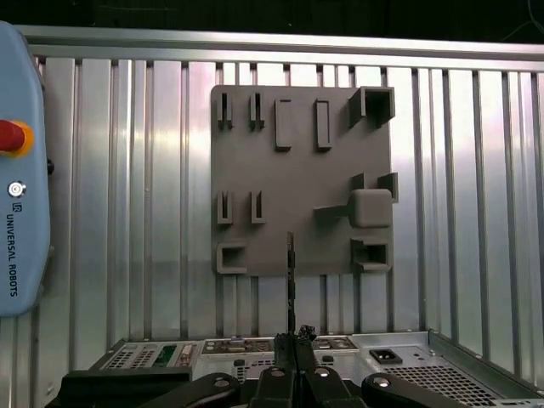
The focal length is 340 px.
1. How far into the scene is pixel (68, 71), counting from the camera?
[1] 37.4 cm [2] 17.3 cm
1
2. From where the camera stands, is pixel (212, 48) or pixel (511, 388) closer?
[1] pixel (212, 48) [2] pixel (511, 388)
2
3. Find the distance between pixel (420, 338) and the camera.
[1] 38.2 cm [2] 138.3 cm [3] 72.7 cm [4] 263.0 cm
1
